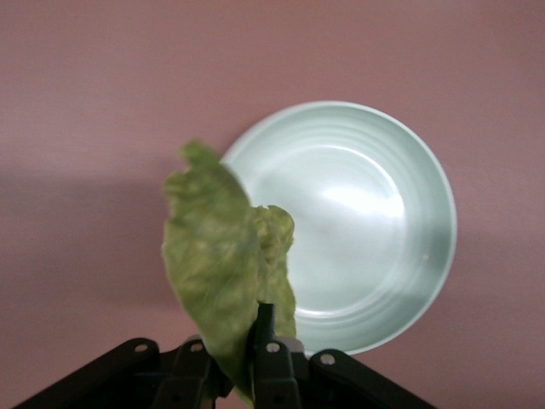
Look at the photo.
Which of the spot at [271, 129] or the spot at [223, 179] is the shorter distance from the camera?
The spot at [223, 179] sits closer.
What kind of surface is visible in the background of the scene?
The background is a plain, smooth-looking surface of a dusky pink colour.
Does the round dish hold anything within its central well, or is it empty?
It is empty.
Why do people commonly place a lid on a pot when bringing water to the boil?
A lid traps heat and steam, so the water boils more quickly.
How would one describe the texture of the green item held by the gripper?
It has a crinkled, leafy texture with uneven edges.
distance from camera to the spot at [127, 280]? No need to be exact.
I'd estimate 0.25m.
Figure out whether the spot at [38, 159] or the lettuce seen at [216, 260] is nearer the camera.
It looks like the lettuce seen at [216, 260] is nearer.
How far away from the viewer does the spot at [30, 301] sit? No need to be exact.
That's 0.25m.
